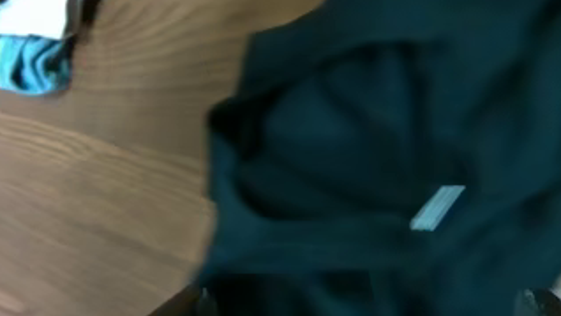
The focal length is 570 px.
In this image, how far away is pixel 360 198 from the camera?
301mm

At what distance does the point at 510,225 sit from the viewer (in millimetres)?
279

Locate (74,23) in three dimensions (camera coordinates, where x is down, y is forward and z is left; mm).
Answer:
(-120, 529, 180)

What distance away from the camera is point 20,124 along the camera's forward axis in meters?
0.602

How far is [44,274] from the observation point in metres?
0.550

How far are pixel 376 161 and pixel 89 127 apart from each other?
32.2cm

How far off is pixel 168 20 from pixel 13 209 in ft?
0.828

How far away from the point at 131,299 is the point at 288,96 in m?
0.241

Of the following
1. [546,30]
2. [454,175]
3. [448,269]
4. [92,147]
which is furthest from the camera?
[92,147]

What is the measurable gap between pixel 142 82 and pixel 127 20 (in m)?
0.063

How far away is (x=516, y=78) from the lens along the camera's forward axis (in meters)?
0.245

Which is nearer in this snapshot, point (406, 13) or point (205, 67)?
point (406, 13)

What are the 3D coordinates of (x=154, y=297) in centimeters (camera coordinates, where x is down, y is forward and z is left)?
(10.4, 46.2, 9.3)

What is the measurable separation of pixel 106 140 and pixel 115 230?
78mm

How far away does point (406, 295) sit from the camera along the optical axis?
0.299 meters

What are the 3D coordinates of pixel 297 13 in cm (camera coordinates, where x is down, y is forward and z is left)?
(-10.3, 40.2, -1.2)

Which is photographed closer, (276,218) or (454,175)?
(454,175)

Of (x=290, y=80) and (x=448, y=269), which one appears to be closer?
(x=448, y=269)

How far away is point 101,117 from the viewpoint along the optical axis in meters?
0.525

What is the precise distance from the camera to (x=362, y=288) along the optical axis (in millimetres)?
303

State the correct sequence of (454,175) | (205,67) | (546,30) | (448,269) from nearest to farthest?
(546,30), (454,175), (448,269), (205,67)

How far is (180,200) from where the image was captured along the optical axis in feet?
1.494

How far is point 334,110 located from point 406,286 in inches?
3.95
